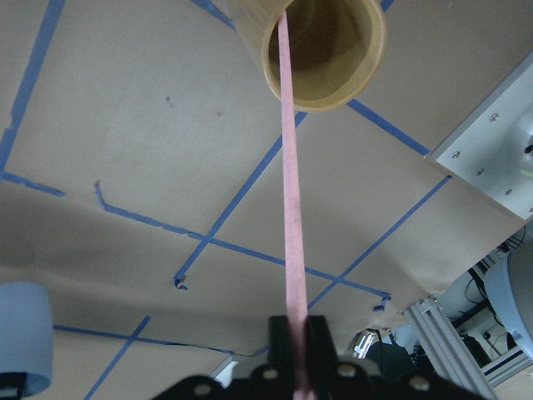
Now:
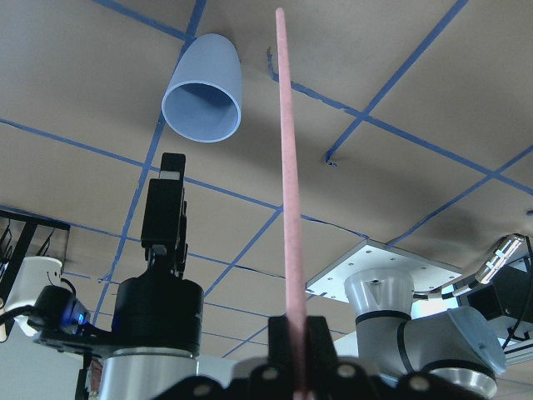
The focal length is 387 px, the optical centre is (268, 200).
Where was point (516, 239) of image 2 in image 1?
[369, 334]
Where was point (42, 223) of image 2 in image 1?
out of view
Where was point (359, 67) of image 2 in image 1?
[196, 196]
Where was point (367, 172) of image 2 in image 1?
[221, 291]
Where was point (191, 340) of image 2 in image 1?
moved
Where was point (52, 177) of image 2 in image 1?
out of view
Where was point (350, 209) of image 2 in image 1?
[209, 328]
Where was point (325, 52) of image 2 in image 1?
[159, 184]
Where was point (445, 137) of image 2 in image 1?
hidden
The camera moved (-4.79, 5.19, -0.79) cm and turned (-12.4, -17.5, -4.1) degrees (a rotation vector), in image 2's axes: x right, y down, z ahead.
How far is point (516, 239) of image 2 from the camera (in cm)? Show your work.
Same point in image 1: (369, 334)
Lens distortion: small
Corrected for the turn = (369, 334) rotated by (12.4, 17.5, 4.1) degrees = (493, 268)
Parallax in y = 268 - 239 = 29 px
Pixels from centre = 268 - 200 = 68 px
Depth = (focal length * move down - pixels from centre * move ahead) / parallax = (387 * 5.19 - 68 * (-0.79)) / 29 = (2008.53 - (-53.72)) / 29 = 2062.25 / 29 = 71.1 cm
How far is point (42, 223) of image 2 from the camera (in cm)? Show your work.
Same point in image 1: out of view, so can't triangulate
Estimated depth ~ 73.7 cm
